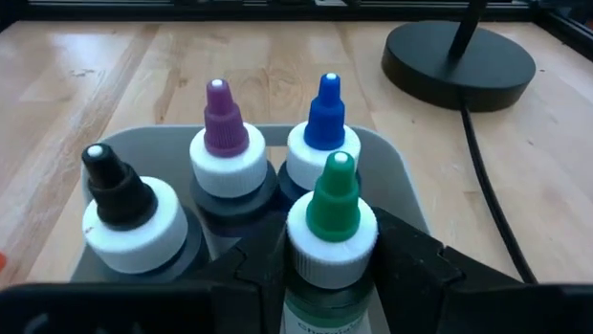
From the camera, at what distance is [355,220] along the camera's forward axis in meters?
0.08

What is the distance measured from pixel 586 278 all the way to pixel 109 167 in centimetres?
25.7

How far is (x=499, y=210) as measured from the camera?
21.0 cm

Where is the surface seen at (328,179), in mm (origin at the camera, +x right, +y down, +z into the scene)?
(8, 3, 73)

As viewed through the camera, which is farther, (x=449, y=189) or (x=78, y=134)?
(x=78, y=134)

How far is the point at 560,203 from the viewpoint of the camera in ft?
0.74

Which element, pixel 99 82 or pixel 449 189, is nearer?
pixel 449 189

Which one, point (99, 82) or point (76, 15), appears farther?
point (76, 15)

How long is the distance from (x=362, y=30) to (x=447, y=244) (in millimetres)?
313

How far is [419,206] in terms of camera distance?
4.75 inches

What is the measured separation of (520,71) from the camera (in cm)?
30.3

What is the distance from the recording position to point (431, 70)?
0.30 m

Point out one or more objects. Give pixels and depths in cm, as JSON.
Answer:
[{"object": "green-tipped bottle", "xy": [332, 235], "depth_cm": 8.2}]

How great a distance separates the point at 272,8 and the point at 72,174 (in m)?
0.31

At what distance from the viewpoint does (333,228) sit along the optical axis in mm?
80

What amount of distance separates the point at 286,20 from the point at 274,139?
0.33m

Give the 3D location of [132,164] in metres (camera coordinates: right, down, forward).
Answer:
(-0.075, -0.001, 0.143)

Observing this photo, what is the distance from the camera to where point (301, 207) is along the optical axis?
0.09 m
